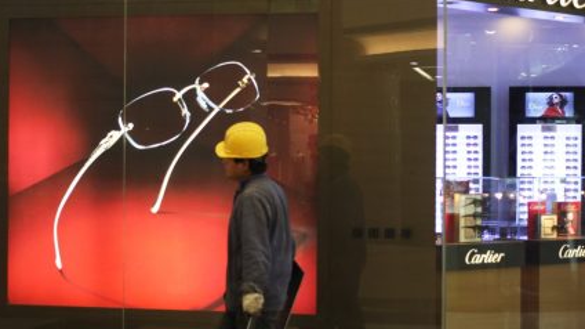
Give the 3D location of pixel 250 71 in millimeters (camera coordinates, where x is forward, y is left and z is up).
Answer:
(7231, 251, 553)

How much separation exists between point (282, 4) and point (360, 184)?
1.16 metres

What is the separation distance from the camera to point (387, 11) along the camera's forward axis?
706cm

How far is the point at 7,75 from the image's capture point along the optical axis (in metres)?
7.54

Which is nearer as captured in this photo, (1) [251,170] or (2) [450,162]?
(1) [251,170]

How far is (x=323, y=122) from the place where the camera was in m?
7.14

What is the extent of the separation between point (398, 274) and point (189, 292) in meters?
1.28

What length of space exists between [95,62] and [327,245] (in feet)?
5.93

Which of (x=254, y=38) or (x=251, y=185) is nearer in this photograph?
(x=251, y=185)

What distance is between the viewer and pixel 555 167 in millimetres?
7781

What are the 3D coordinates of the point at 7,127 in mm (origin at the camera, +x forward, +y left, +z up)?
(7519, 1785, 231)

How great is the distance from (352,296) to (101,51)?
2128 mm

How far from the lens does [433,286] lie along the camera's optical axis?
702 centimetres

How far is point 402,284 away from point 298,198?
0.78 m

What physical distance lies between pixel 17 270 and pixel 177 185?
1176 mm

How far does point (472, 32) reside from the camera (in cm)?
729

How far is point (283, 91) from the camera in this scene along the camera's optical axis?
7.18m

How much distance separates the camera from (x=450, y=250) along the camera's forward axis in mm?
7098

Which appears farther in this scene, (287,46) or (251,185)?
(287,46)

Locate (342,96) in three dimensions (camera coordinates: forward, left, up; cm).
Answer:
(712, -29, 40)

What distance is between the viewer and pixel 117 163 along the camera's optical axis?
7368 mm
